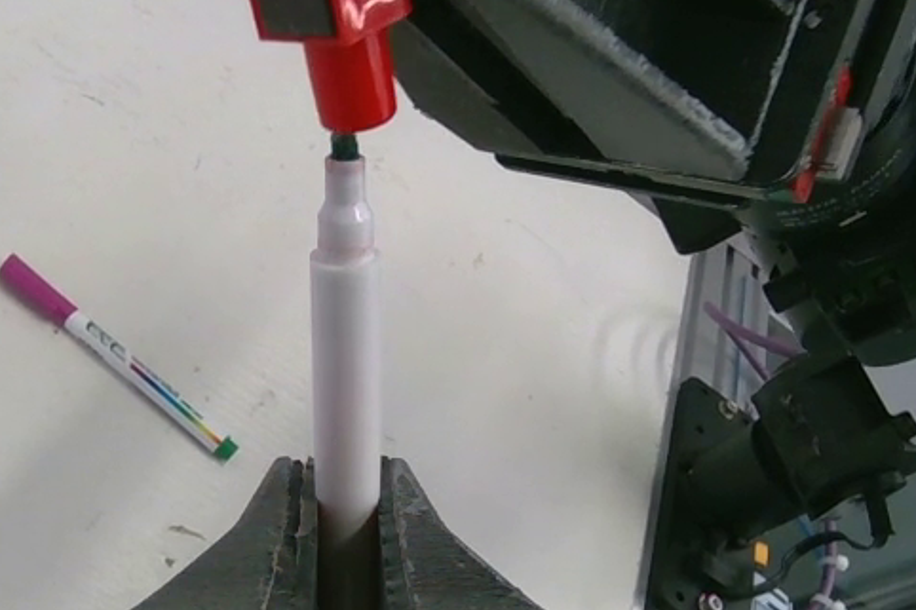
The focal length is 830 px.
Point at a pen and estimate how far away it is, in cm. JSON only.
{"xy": [35, 293], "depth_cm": 38.1}
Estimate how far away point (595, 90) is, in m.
0.099
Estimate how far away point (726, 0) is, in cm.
11.0
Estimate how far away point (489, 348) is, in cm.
52.0
